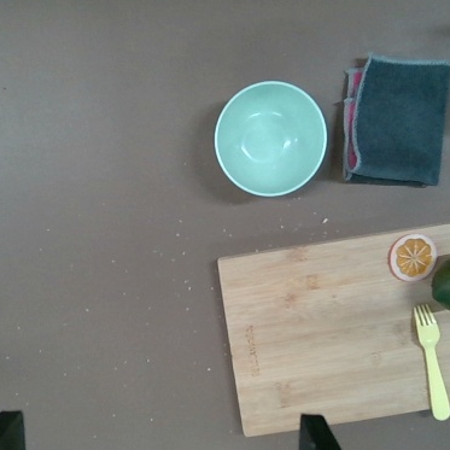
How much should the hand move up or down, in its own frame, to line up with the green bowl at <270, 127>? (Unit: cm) The TCP, moving up or down in gripper coordinates to center on the green bowl at <270, 127>, needs to go 16.1 centimeters up.
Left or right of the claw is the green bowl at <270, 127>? The lateral correction needed for the green bowl at <270, 127> is to the right.
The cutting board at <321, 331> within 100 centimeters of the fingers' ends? yes
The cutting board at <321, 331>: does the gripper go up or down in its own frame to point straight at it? For pointing at the cutting board at <321, 331>, the required vertical shift in gripper coordinates is down.
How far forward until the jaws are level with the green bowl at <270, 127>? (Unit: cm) Along the gripper's pointing direction, the green bowl at <270, 127> lies ahead of the fingertips by 38.5 centimeters.
